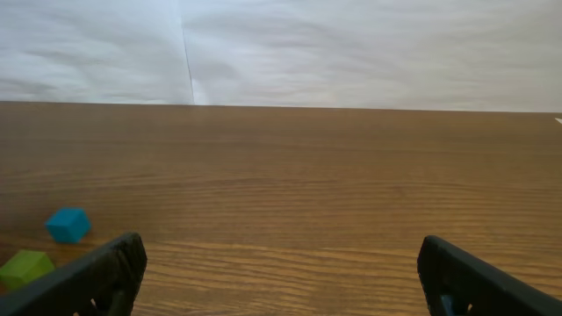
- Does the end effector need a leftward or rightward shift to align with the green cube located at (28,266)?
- left
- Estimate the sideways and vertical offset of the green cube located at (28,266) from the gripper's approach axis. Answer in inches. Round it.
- 9 inches left, 5 inches down
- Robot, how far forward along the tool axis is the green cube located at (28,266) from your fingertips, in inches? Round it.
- 4 inches
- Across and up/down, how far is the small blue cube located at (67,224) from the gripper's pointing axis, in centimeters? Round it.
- 23 centimeters left, 13 centimeters down
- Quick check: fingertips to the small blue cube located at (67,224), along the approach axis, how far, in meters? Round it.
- 0.16 meters
